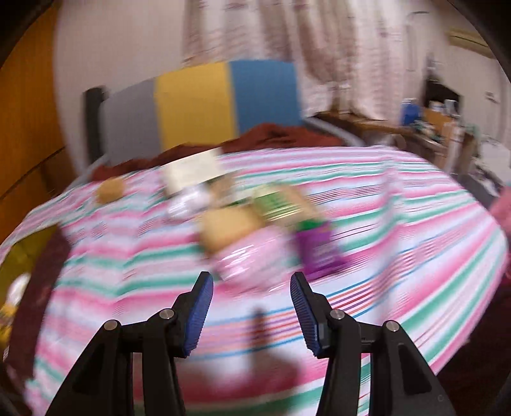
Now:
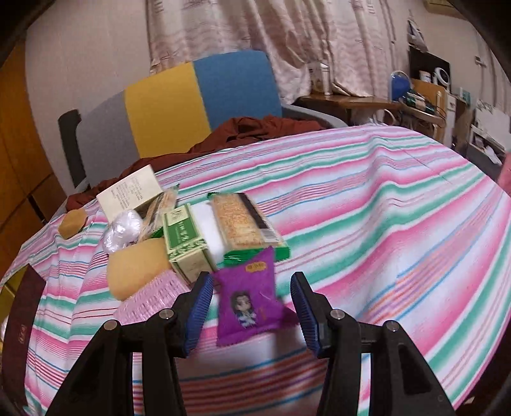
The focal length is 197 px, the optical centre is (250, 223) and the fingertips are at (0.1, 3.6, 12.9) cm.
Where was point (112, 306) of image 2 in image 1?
[185, 262]
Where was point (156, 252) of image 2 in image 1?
[248, 214]
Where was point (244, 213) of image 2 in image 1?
[297, 201]
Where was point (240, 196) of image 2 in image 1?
[291, 189]
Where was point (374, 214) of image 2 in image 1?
[385, 214]
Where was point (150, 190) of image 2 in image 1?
[211, 171]
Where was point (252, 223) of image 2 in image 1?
[304, 209]
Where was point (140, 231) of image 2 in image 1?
[210, 202]
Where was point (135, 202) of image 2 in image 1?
[200, 178]
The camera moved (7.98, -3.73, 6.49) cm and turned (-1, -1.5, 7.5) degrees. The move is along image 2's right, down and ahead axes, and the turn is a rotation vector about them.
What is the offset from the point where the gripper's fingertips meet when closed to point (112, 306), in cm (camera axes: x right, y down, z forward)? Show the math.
Same point in image 1: (185, 262)
Lens distortion: too large to triangulate
Depth ≈ 15.4 cm
Right of the camera ≈ -14.5 cm
Down from the camera ≈ 8.7 cm
From the fingertips = (right, down, depth) - fingertips = (-14.5, 8.7, 15.4) - (0.1, 3.6, 12.9) = (-14.6, 5.1, 2.5) cm
Between the fingers? no
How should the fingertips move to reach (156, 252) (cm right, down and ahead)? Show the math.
Same point in image 1: (248, 214)
Lens distortion: too large to triangulate
Depth ≈ 16.1 cm
Right of the camera ≈ -8.5 cm
Down from the camera ≈ 2.6 cm
From the fingertips = (right, down, depth) - fingertips = (-8.5, 2.6, 16.1) - (0.1, 3.6, 12.9) = (-8.6, -1.0, 3.2) cm
Between the fingers? no
